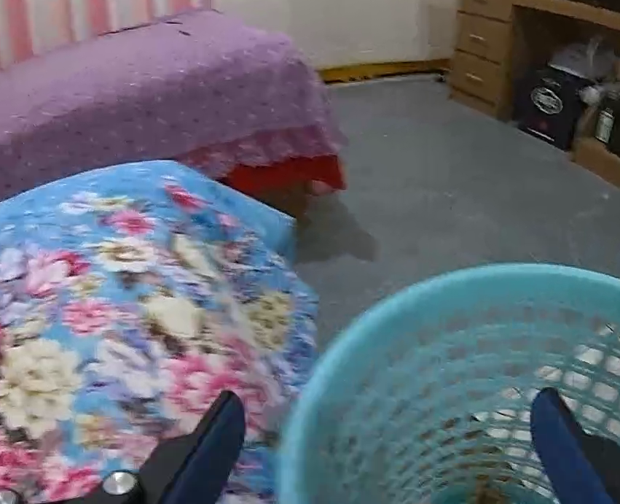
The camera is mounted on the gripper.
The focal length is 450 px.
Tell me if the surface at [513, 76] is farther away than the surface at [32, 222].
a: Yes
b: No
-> a
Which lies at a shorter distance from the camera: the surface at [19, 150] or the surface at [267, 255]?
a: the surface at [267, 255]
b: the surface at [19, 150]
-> a
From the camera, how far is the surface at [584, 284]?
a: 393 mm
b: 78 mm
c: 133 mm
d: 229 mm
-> d
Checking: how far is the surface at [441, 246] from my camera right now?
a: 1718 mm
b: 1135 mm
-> b
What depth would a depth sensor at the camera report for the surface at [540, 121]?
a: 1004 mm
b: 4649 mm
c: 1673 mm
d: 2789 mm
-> c
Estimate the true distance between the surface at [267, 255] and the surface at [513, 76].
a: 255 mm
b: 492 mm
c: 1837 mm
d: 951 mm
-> c
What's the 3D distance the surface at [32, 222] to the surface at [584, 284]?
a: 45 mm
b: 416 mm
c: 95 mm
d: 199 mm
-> b
